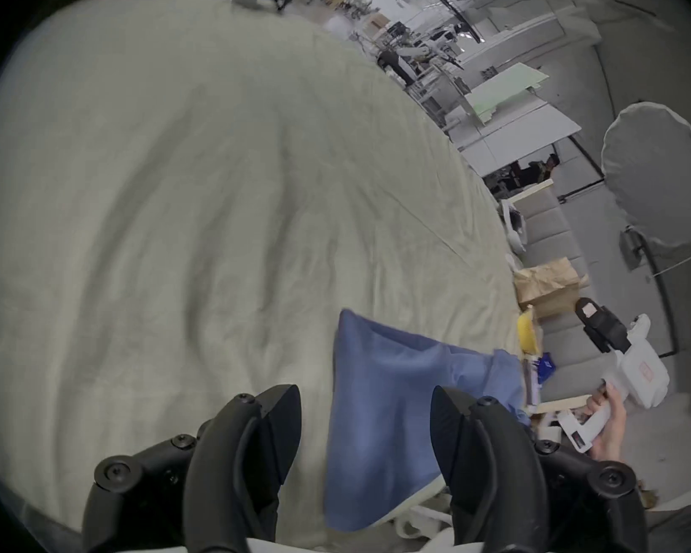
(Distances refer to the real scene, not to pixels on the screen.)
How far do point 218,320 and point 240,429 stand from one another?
63 millimetres

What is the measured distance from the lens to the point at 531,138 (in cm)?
202.3

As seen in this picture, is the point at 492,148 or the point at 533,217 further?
the point at 492,148

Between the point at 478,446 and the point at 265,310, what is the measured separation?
12.1cm

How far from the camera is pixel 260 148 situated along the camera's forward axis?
0.16 metres

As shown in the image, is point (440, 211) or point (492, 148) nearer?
point (440, 211)

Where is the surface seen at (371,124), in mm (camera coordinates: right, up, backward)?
(34, 233, -319)

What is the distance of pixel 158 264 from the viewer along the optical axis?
98 millimetres

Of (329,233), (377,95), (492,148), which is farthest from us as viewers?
(492,148)

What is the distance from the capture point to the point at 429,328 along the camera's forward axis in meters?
0.24

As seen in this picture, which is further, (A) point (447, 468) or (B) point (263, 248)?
(B) point (263, 248)

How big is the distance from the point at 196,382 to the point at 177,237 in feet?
0.24

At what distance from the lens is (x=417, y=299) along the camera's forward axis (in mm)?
240

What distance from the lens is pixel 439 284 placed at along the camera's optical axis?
0.29 m

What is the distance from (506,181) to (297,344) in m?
4.38

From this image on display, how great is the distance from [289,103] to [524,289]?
0.90 meters

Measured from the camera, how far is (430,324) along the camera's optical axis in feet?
0.80

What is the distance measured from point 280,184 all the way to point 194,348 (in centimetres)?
12.4

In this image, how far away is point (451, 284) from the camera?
317 mm

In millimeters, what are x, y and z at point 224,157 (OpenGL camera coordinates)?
(-85, 82, -140)

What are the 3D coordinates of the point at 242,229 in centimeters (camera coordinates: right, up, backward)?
(-6.2, 2.8, -13.6)

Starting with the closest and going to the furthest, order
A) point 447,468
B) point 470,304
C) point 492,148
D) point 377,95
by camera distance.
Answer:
point 447,468 < point 470,304 < point 377,95 < point 492,148

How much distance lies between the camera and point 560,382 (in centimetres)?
66.9
